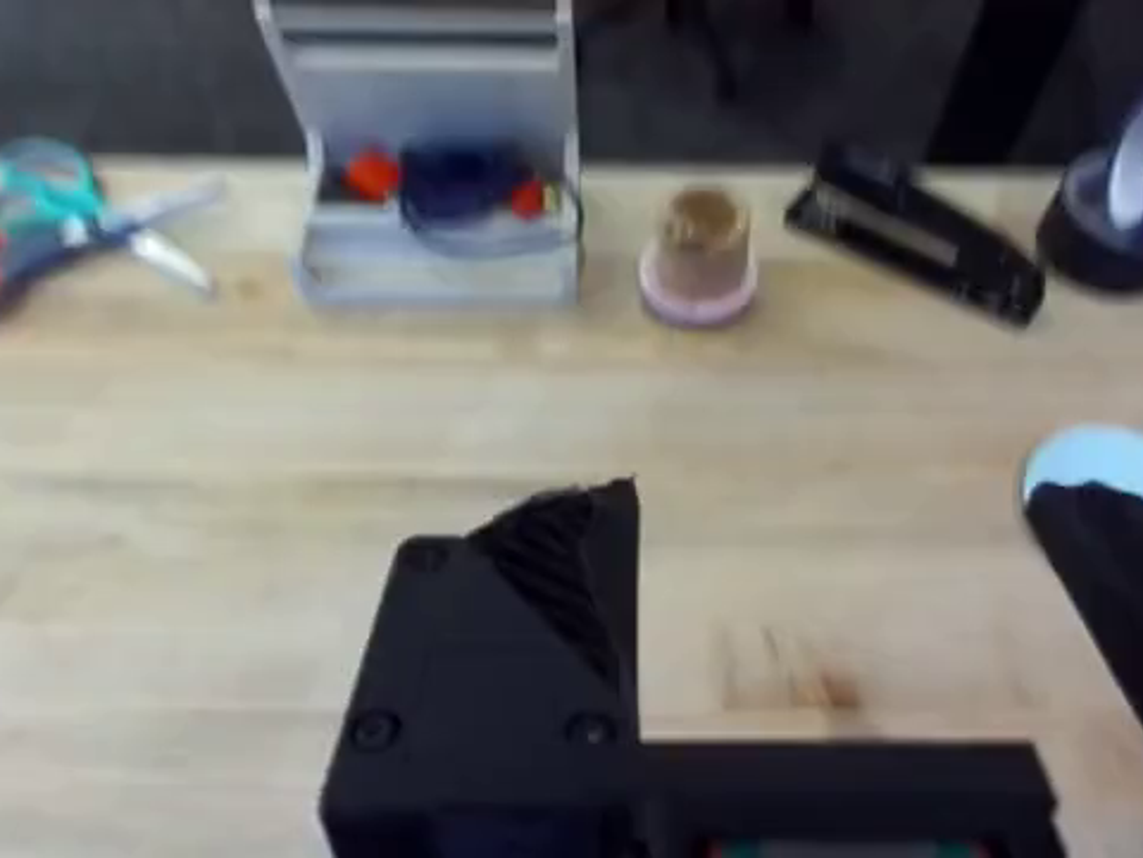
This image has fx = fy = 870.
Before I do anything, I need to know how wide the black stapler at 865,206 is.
5.5 cm
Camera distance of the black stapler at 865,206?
58.5 cm
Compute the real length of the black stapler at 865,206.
16.7 cm
